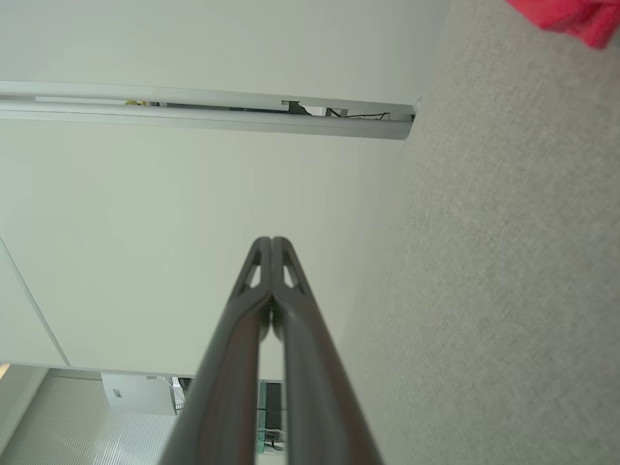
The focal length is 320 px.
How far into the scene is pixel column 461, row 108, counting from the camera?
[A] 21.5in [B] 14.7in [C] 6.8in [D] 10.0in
D
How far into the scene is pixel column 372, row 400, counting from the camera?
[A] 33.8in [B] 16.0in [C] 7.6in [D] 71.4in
B
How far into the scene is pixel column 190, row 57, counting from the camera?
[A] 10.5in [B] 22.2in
B
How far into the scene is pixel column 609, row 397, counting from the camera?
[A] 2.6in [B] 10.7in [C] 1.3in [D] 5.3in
D
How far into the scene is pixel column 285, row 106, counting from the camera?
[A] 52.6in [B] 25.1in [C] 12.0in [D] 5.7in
B
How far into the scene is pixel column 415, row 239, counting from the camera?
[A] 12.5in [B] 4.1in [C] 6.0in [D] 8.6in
A
